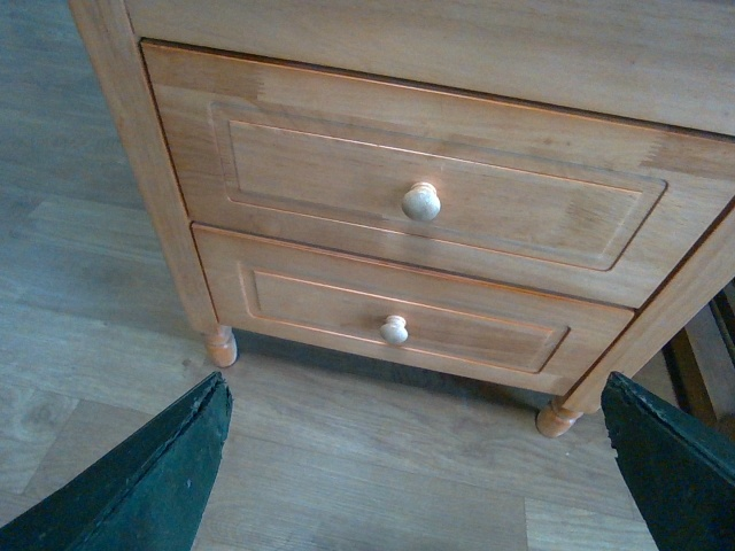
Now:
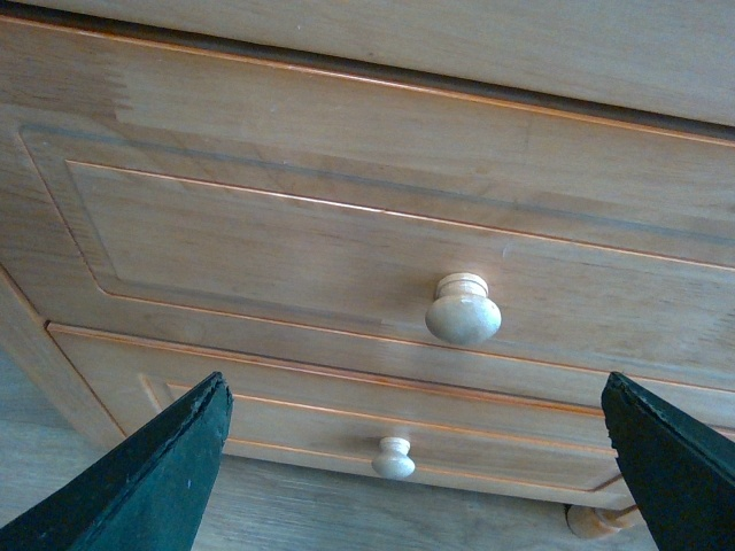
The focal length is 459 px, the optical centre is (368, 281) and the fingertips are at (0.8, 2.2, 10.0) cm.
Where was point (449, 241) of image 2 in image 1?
[413, 162]
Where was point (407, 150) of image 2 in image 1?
[388, 113]
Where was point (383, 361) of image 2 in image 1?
[384, 247]
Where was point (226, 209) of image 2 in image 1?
[303, 145]
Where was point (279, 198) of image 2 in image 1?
[329, 139]
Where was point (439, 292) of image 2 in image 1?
[410, 193]
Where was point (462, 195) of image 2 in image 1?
[416, 136]
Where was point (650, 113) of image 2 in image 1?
[492, 94]
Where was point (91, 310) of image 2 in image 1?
[220, 212]
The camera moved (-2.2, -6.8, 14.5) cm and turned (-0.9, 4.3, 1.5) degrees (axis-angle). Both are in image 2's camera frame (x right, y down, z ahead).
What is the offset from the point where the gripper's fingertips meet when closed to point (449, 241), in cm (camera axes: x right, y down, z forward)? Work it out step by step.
In image 1: (413, 162)
Lens distortion: small
Without the rotation = (413, 162) rotated by (0.9, -4.3, -1.5) degrees = (375, 154)
Disparity in y = 154 - 241 = -87 px
Pixels from centre = 154 - 281 = -127 px
Depth = (focal length × move down - pixels from centre × move ahead) / disparity = (459 × (-6.8) - (-127) × 14.5) / (-87) = (-3121.2 - (-1841.5)) / (-87) = -1279.7 / (-87) = 14.7 cm
Right of the camera = (x - centre x) × depth / focal length = (449 - 368) × 14.7 / 459 = 2.6 cm
Down from the camera = (y - centre y) × depth / focal length = (241 - 281) × 14.7 / 459 = -1.3 cm
Offset = (right, down, depth) - fingertips = (2.6, -1.3, 14.7) - (0.8, 2.2, 10.0) = (1.8, -3.5, 4.7) cm
Is that point where the fingertips would close? no
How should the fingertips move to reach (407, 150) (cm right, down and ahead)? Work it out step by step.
In image 1: (388, 113)
Lens distortion: small
Without the rotation = (388, 113) rotated by (0.9, -4.3, -1.5) degrees = (349, 105)
Disparity in x = 349 - 407 = -58 px
Pixels from centre = 349 - 368 = -19 px
Depth = (focal length × move right - pixels from centre × move ahead) / disparity = (459 × (-2.2) - (-19) × 14.5) / (-58) = (-1009.8 - (-275.5)) / (-58) = -734.3 / (-58) = 12.7 cm
Right of the camera = (x - centre x) × depth / focal length = (407 - 368) × 12.7 / 459 = 1.1 cm
Down from the camera = (y - centre y) × depth / focal length = (150 - 281) × 12.7 / 459 = -3.6 cm
Offset = (right, down, depth) - fingertips = (1.1, -3.6, 12.7) - (0.8, 2.2, 10.0) = (0.3, -5.8, 2.7) cm
Is that point where the fingertips would close? no
